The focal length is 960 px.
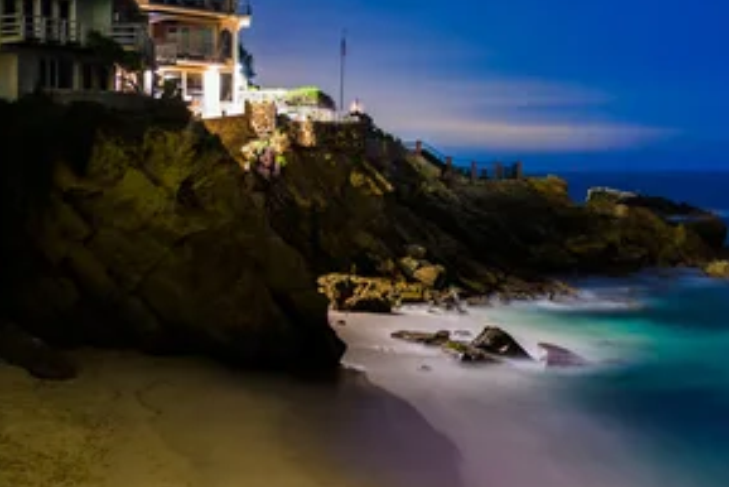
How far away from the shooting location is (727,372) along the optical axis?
32135mm

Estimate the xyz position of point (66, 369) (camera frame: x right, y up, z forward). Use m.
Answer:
(-6.80, -2.85, 23.07)

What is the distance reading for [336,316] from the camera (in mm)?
34350

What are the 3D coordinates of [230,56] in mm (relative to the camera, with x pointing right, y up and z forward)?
(-7241, 10175, 52296)

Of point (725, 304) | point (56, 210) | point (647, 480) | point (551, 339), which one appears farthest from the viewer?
point (725, 304)

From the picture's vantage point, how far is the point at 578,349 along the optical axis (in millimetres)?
33598

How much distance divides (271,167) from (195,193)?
15.6m

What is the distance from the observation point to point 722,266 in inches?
2155

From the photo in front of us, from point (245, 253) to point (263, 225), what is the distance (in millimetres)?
1095

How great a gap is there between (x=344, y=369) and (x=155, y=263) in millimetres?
5994

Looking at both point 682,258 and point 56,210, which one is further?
point 682,258

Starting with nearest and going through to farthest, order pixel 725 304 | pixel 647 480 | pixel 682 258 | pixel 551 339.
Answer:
1. pixel 647 480
2. pixel 551 339
3. pixel 725 304
4. pixel 682 258

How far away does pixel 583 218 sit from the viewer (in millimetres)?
56682

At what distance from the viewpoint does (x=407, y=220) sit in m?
47.9

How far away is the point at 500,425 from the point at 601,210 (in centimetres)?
3617

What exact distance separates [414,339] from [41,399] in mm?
13484

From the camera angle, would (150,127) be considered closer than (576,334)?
Yes

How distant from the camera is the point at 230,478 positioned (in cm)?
1856

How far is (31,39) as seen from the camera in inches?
1272

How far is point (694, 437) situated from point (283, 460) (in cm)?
1130

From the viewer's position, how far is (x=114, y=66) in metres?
35.8

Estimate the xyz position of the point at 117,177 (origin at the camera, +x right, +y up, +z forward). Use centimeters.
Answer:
(-640, 174, 2553)

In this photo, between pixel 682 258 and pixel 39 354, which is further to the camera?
pixel 682 258
